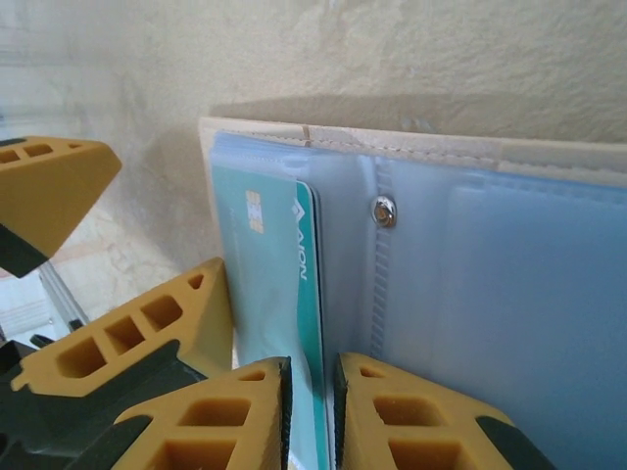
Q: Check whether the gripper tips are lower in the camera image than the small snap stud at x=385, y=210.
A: Yes
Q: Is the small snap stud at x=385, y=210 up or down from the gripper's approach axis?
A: Up
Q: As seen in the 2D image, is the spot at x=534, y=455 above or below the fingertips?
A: Below
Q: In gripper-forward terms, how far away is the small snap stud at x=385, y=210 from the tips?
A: 0.6 cm
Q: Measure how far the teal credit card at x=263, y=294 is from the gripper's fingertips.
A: 2.8 cm
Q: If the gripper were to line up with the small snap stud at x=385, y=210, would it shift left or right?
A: Right
